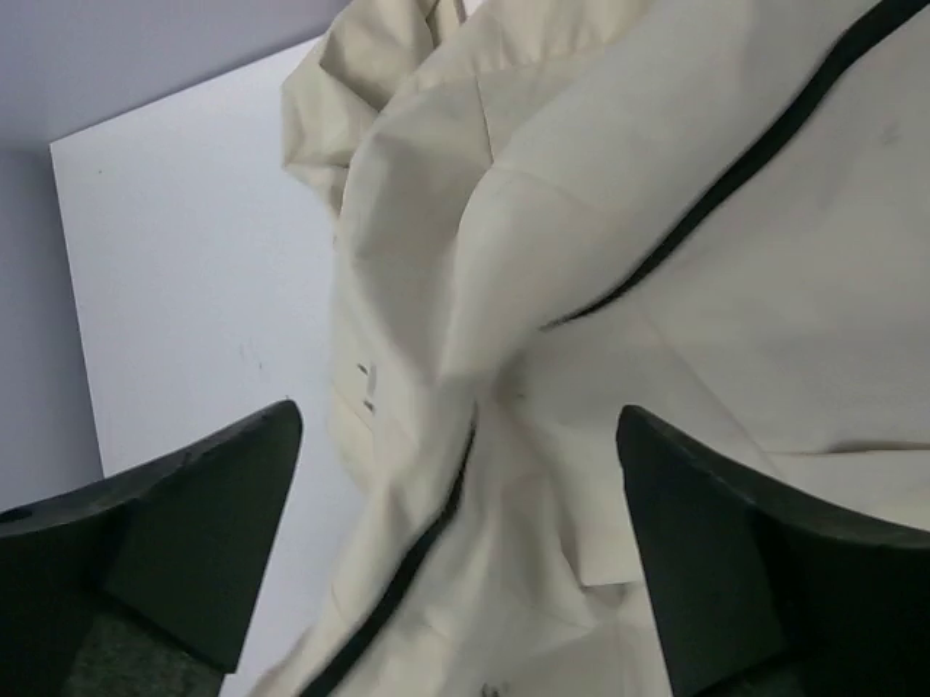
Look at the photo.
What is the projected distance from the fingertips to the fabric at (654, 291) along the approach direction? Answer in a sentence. Along where the gripper points, the separation between its tips and the fabric at (654, 291) is 11.1 cm.
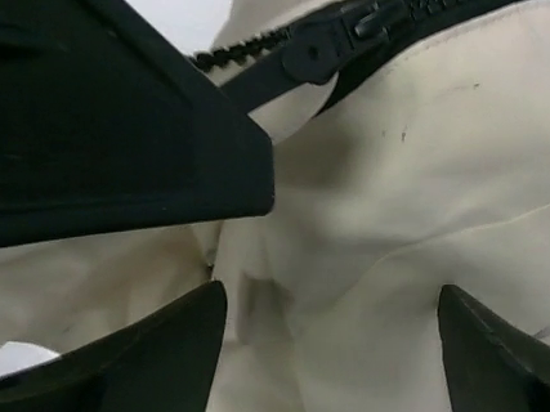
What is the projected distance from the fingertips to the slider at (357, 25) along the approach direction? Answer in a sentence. Along where the gripper points, the separation between its tips and the slider at (357, 25) is 3.9 cm.
